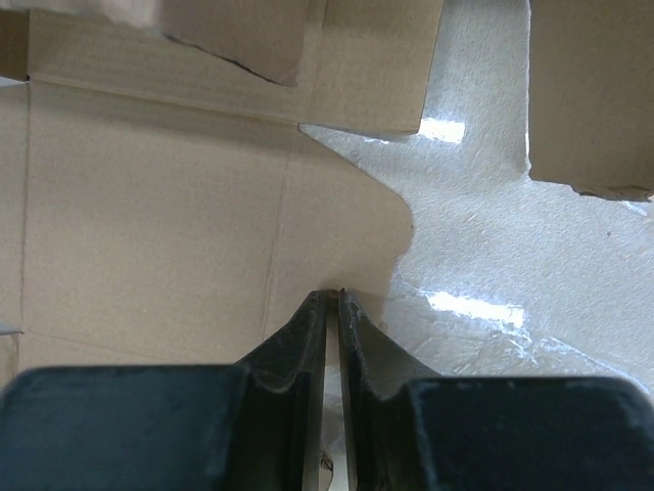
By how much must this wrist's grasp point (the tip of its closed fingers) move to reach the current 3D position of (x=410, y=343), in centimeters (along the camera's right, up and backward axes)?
(3.0, -1.7, -0.4)

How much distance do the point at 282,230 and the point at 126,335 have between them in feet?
0.26

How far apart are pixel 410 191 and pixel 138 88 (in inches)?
4.10

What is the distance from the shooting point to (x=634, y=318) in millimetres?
144

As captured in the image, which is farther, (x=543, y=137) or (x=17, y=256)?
(x=17, y=256)

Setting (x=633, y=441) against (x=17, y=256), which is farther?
(x=17, y=256)

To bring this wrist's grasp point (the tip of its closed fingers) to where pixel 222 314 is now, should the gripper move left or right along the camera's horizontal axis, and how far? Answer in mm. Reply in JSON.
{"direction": "left", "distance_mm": 43}

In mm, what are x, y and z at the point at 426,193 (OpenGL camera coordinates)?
(32, 20, -142)

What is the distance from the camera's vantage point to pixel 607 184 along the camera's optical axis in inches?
3.65

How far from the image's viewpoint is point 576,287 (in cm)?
14.4

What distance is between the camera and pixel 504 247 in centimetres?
14.3

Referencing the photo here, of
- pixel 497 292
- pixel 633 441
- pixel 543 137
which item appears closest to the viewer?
pixel 633 441

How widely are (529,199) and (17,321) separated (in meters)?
0.21

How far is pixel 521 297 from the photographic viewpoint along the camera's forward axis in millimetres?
146

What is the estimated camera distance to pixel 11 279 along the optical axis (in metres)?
0.16

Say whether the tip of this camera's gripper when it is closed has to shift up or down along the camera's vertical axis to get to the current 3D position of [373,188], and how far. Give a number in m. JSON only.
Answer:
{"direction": "up", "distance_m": 0.040}

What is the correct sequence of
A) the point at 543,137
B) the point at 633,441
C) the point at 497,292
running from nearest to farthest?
the point at 633,441 < the point at 543,137 < the point at 497,292

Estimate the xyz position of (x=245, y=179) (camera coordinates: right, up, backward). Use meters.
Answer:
(-0.032, 0.026, -0.146)

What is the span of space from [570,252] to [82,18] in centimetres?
19.1

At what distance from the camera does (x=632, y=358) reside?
0.483ft

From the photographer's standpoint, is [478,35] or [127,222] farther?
[127,222]

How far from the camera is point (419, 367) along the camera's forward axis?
3.17 inches

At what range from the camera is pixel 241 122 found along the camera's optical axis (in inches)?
5.61

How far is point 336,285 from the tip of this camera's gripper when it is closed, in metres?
0.006

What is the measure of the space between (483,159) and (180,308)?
4.98 inches

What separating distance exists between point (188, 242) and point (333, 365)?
0.07 metres

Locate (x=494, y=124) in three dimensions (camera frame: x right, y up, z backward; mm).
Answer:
(54, 43, -135)
